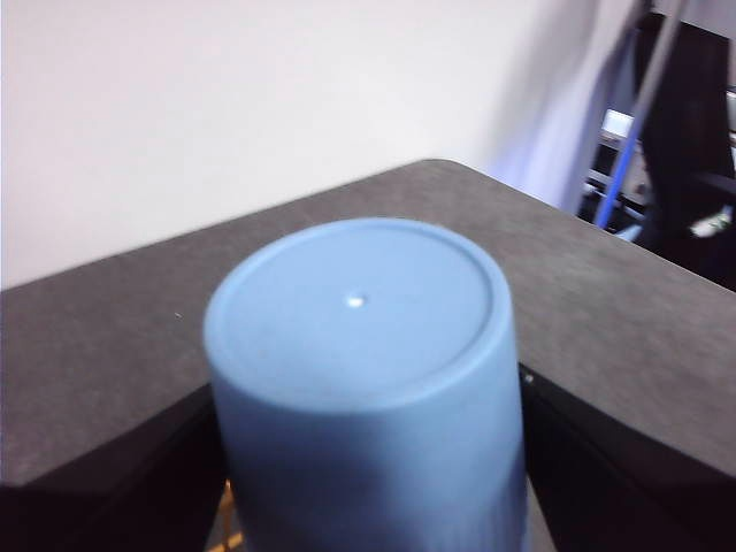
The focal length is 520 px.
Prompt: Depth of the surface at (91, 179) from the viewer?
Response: 541 millimeters.

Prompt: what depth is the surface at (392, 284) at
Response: 96 millimeters.

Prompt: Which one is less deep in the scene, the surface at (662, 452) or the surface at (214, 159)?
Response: The surface at (662, 452).

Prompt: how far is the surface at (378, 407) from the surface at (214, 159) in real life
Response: 603 millimeters.

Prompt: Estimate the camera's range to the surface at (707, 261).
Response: 1421 millimeters.

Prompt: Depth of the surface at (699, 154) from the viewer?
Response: 1273 millimeters.

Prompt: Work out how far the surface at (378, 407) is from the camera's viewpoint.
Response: 77 millimeters.

